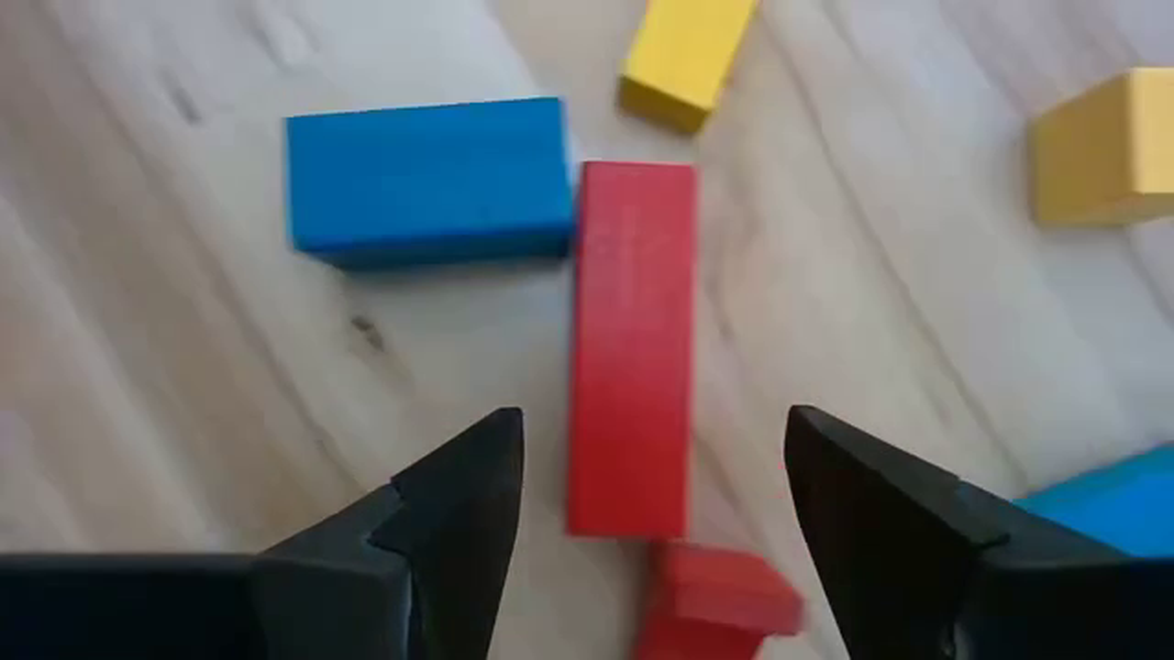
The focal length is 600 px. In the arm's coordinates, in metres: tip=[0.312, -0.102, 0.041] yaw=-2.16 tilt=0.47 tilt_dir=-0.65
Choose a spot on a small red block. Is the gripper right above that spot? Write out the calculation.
Small red block: pixel (721, 596)
Where the gripper would land: (636, 428)
Error right in the image ≈ 0.016 m
Error up in the image ≈ -0.035 m
Image right, in the arm's axes = (cos(yaw), sin(yaw)) = (cos(-2.16), sin(-2.16)) = (-0.556, -0.831)
Image up, in the arm's axes = (-sin(yaw), cos(yaw)) = (0.831, -0.556)
Move = error right × image right + error up × image up = 0.016 × (-0.556, -0.831) + (-0.035) × (0.831, -0.556) = (-0.038, 0.006) m
Goal = tip + move = (0.312, -0.102) + (-0.038, 0.006) = (0.274, -0.096) m
Length of the move = √((-0.038)² + 0.006²) = 0.038 m
Lined up (within 0.02 m)? 0.038 ≥ 0.02, so no
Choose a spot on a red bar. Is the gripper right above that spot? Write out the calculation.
Red bar: pixel (631, 340)
Where the gripper would land: (636, 428)
Error right in the image ≈ -0.002 m
Error up in the image ≈ 0.021 m
Image right, in the arm's axes = (cos(yaw), sin(yaw)) = (cos(-2.16), sin(-2.16)) = (-0.556, -0.831)
Image up, in the arm's axes = (-sin(yaw), cos(yaw)) = (0.831, -0.556)
Move = error right × image right + error up × image up = -0.002 × (-0.556, -0.831) + 0.021 × (0.831, -0.556) = (0.019, -0.010) m
Goal = tip + move = (0.312, -0.102) + (0.019, -0.010) = (0.331, -0.112) m
Length of the move = √(0.019² + (-0.010)²) = 0.021 m
Lined up (within 0.02 m)? 0.021 ≥ 0.02, so no
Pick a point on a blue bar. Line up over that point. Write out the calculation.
Blue bar: pixel (428, 178)
Where the gripper would land: (636, 428)
Error right in the image ≈ -0.046 m
Error up in the image ≈ 0.053 m
Image right, in the arm's axes = (cos(yaw), sin(yaw)) = (cos(-2.16), sin(-2.16)) = (-0.556, -0.831)
Image up, in the arm's axes = (-sin(yaw), cos(yaw)) = (0.831, -0.556)
Move = error right × image right + error up × image up = -0.046 × (-0.556, -0.831) + 0.053 × (0.831, -0.556) = (0.070, 0.009) m
Goal = tip + move = (0.312, -0.102) + (0.070, 0.009) = (0.382, -0.093) m
Length of the move = √(0.070² + 0.009²) = 0.071 m
Lined up before the move (within 0.02 m)? 0.071 ≥ 0.02, so no
